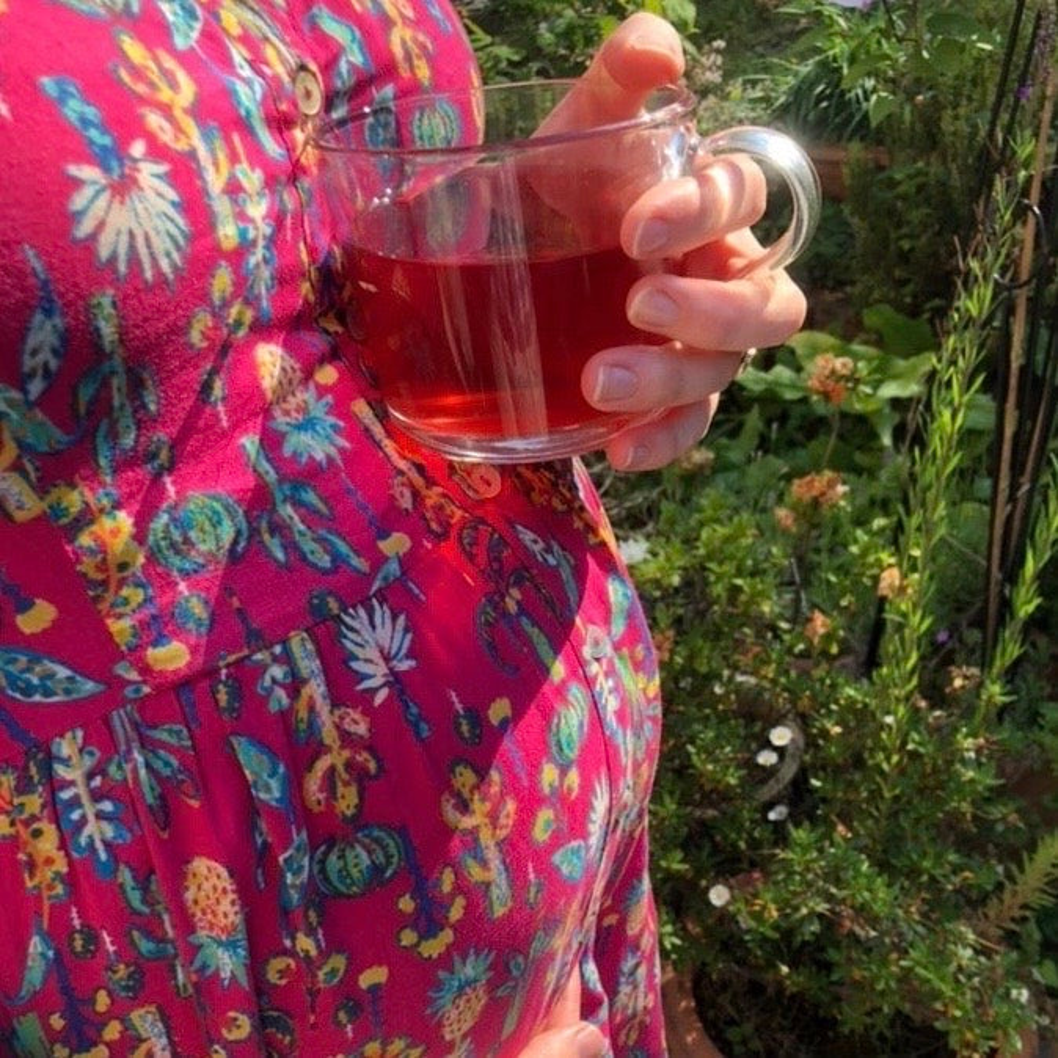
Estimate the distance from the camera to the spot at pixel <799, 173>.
approx. 518 millimetres
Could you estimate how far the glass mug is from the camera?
approx. 473 millimetres
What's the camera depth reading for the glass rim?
approx. 459 millimetres
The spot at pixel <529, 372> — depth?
approx. 491 millimetres
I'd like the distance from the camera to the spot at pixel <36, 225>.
approx. 437 millimetres
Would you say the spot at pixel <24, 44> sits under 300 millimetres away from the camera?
nope
